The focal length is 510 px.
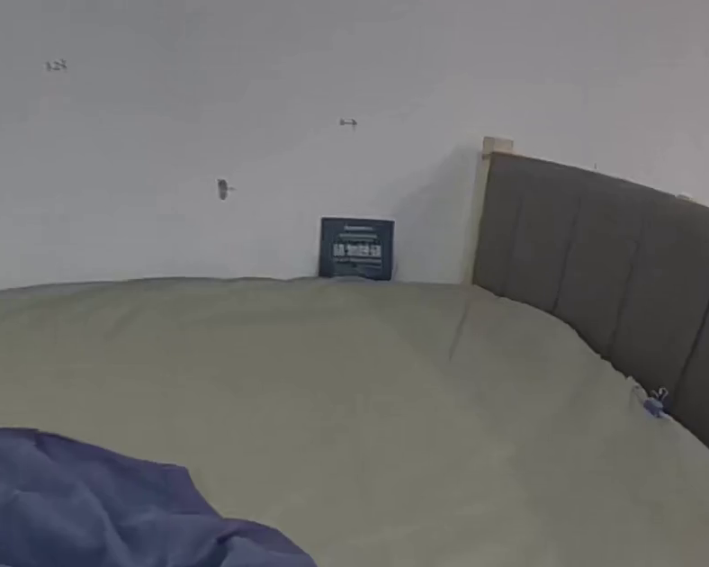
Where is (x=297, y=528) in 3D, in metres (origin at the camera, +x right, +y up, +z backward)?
(-0.039, -0.195, -0.378)

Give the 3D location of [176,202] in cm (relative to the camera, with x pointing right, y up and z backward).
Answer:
(-36.0, 18.0, -103.5)

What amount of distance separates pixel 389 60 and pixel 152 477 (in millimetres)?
1018

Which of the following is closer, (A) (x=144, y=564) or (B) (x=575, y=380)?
(A) (x=144, y=564)

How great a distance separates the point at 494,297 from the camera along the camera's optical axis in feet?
3.486

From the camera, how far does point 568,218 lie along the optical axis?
2.967 ft

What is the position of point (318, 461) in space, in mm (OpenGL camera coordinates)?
(-31, -167, -467)

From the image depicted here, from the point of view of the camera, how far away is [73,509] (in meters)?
0.310

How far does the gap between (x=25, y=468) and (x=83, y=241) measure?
0.733 m

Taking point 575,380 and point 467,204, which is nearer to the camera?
point 575,380

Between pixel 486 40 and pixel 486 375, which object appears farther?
pixel 486 40

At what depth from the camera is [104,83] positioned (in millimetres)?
920

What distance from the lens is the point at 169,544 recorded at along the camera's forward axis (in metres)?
0.273

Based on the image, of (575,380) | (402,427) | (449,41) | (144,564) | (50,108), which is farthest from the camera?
(449,41)

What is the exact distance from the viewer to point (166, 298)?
0.871m

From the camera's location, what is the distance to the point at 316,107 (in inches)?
42.91

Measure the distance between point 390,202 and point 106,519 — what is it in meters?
1.006

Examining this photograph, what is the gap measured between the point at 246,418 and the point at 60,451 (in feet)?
0.656

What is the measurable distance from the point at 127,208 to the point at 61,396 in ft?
1.931

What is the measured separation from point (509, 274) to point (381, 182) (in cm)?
34.6

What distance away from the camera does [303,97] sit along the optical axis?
3.528 ft

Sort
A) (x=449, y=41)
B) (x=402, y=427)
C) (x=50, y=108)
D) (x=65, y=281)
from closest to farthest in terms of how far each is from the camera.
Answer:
(x=402, y=427), (x=50, y=108), (x=65, y=281), (x=449, y=41)

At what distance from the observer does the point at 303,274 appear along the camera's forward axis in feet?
3.861
